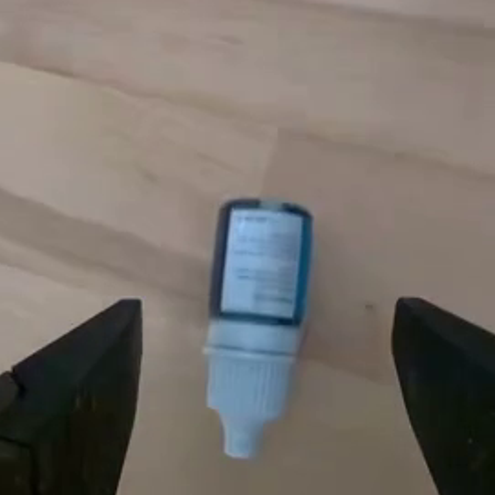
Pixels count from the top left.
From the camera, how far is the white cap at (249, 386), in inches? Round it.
4
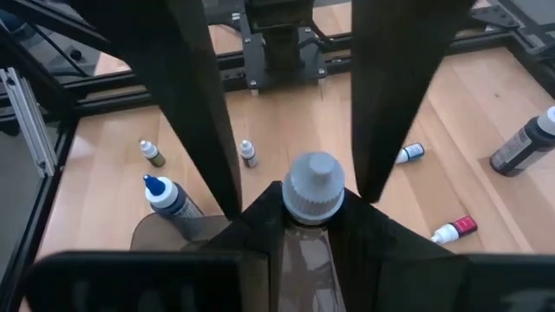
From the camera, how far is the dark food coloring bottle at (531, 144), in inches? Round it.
12
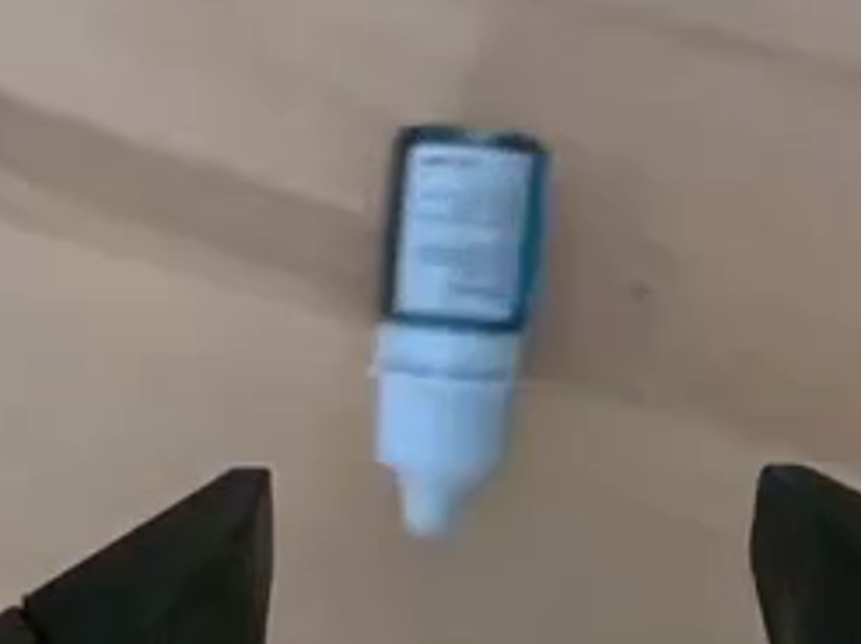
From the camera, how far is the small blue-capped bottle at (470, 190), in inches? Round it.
5
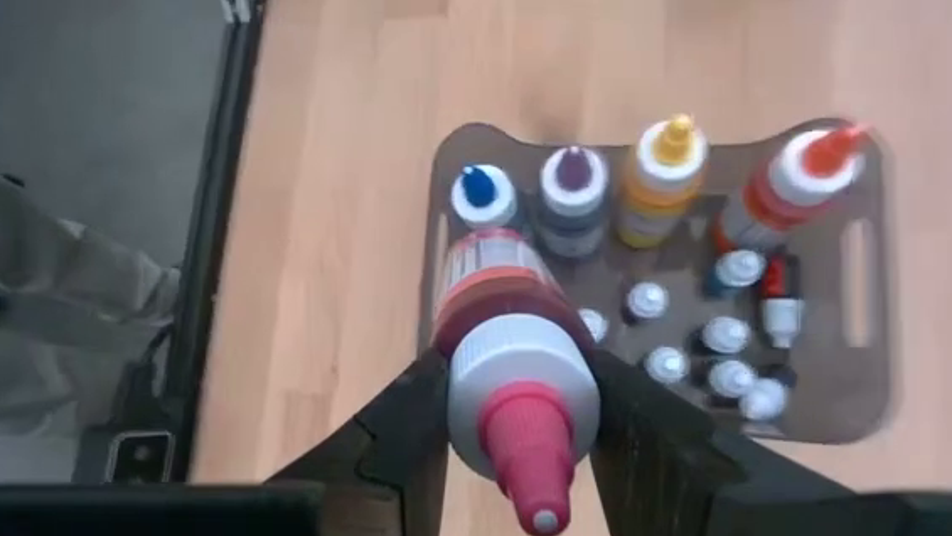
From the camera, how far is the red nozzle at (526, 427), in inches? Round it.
3
